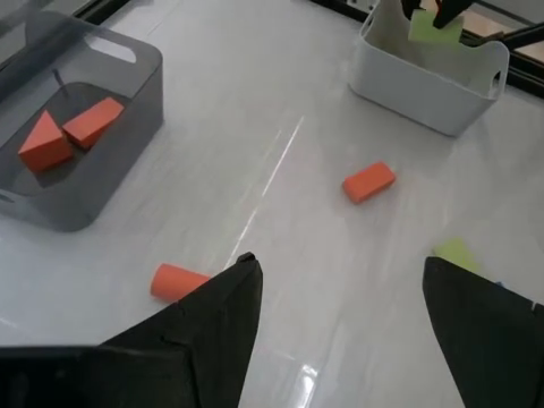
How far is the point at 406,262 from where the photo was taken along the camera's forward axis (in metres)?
0.383

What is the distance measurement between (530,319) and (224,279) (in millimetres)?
65

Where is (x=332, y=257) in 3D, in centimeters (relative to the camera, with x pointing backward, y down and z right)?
(-37.7, 5.6, 6.4)

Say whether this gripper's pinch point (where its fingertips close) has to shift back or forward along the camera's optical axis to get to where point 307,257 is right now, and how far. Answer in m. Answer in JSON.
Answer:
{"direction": "forward", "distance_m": 0.267}

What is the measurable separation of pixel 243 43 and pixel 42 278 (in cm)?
38.4

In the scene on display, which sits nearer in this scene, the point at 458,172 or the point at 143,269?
the point at 143,269

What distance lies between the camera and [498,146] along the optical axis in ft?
1.601

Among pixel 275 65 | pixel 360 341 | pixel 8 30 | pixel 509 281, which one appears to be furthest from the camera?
pixel 8 30

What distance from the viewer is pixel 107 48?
16.07 inches

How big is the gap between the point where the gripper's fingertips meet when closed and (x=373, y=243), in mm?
297

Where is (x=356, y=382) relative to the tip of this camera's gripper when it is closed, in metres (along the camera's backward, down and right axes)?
(-0.211, 0.139, 0.053)

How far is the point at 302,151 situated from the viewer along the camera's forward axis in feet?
1.457

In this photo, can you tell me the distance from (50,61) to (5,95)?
5.9 cm

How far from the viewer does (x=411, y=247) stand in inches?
15.46

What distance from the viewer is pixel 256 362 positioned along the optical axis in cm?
32.1

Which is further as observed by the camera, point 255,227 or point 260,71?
point 260,71

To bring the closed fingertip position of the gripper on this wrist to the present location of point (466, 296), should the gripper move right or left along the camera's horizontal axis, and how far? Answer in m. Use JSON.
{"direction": "right", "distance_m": 0.021}

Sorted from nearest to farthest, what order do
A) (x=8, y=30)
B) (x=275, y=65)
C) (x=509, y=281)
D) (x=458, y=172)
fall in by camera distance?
1. (x=509, y=281)
2. (x=458, y=172)
3. (x=275, y=65)
4. (x=8, y=30)

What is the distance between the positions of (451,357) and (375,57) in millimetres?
425

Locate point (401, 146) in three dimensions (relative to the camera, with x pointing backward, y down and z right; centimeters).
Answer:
(-46.6, -7.5, 17.0)

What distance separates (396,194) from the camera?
42.7 cm

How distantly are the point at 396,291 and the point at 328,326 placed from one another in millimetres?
82

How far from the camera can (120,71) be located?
42.7cm

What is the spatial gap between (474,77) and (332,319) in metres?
0.423

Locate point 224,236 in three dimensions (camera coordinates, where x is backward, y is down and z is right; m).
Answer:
(-0.378, 0.033, -0.046)

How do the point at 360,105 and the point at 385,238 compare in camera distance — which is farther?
the point at 360,105

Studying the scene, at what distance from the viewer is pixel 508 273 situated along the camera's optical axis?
0.388 meters
